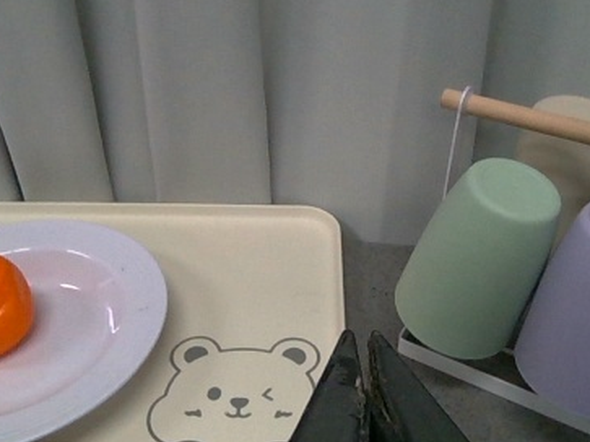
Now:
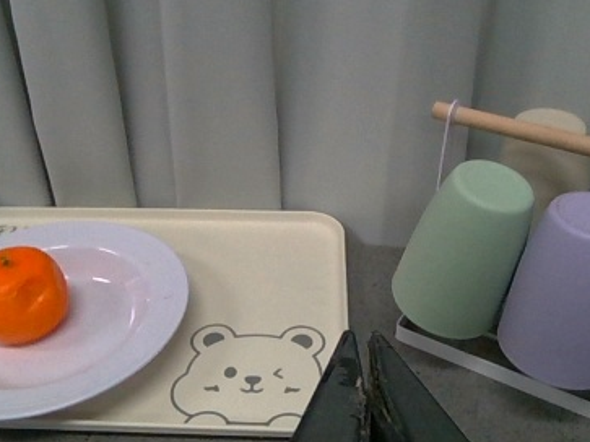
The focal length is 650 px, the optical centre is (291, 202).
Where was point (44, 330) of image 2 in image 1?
[6, 346]
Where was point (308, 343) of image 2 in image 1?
[300, 358]
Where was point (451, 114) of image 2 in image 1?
[462, 103]
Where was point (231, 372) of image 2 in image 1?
[215, 394]
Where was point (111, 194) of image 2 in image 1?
[84, 187]
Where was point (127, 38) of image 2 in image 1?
[97, 15]
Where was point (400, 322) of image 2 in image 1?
[403, 334]
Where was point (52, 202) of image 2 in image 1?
[20, 195]
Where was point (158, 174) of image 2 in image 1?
[135, 166]
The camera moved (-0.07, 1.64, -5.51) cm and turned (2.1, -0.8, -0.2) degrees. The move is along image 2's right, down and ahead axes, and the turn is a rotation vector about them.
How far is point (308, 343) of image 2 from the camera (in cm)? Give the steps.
Match in image 1: (300, 358)
Lens distortion: small
Corrected for the turn = (300, 358) rotated by (-2.1, 0.8, 0.2) degrees = (309, 384)
Parallax in y = 384 - 343 = 41 px
Pixels from centre = 384 - 202 = 182 px
Depth = (focal length * move down - pixels from centre * move ahead) / parallax = (650 * 1.64 - 182 * (-5.51)) / 41 = (1066 - (-1002.82)) / 41 = 2068.82 / 41 = 50.5 cm
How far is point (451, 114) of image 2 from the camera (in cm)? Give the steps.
Match in image 1: (462, 103)
Lens distortion: small
Corrected for the turn = (462, 103) rotated by (-2.1, 0.8, 0.2) degrees = (471, 128)
Parallax in x = 471 - 451 = 20 px
Pixels from centre = 471 - 291 = 180 px
Depth = (focal length * move right - pixels from centre * move ahead) / parallax = (650 * (-0.07) - 180 * (-5.51)) / 20 = (-45.5 - (-991.8)) / 20 = 946.3 / 20 = 47.3 cm
